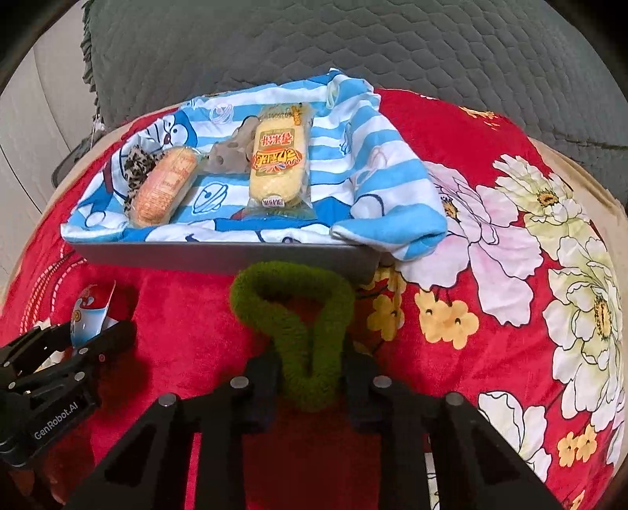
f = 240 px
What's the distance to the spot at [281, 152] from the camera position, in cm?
15.2
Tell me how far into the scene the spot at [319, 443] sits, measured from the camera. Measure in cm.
9.6
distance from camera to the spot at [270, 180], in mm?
151
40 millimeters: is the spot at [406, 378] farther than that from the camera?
Yes.
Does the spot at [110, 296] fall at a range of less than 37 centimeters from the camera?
Yes.
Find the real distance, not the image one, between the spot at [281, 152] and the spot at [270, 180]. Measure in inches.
0.9
